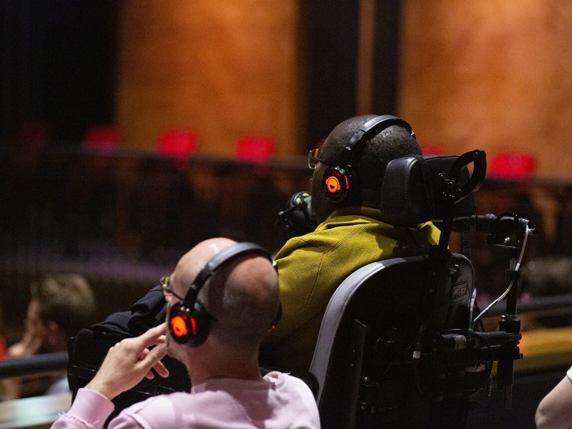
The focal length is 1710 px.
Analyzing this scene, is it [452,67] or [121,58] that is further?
[121,58]

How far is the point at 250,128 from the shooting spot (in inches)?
644

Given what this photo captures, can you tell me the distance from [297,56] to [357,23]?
1216 mm

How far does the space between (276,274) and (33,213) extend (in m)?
11.6

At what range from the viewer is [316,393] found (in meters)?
3.74

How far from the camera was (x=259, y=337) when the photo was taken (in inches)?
109

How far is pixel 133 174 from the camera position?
1395 centimetres

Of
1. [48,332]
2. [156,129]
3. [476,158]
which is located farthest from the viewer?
[156,129]

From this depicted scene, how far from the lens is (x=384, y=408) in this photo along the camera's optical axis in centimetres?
390

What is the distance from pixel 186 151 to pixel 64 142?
15.2ft

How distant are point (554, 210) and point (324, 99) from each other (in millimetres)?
4422

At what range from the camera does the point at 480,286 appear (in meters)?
10.0

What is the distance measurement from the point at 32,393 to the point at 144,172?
7.53 metres

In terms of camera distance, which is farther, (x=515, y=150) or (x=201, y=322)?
(x=515, y=150)

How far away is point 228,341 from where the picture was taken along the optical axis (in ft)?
8.90

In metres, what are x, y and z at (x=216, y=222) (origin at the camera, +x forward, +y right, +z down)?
(12.54, -0.51, 0.06)

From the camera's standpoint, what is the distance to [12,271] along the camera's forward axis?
13.8 meters

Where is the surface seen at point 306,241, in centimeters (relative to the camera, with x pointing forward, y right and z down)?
(391, 5, 6)

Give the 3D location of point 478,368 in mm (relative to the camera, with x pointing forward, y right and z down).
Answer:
(4137, 466, 373)

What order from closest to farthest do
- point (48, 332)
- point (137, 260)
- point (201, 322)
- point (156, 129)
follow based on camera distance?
point (201, 322) → point (48, 332) → point (137, 260) → point (156, 129)

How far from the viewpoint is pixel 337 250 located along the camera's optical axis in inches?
153

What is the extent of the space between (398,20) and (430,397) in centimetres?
1025

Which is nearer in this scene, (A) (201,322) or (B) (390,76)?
(A) (201,322)
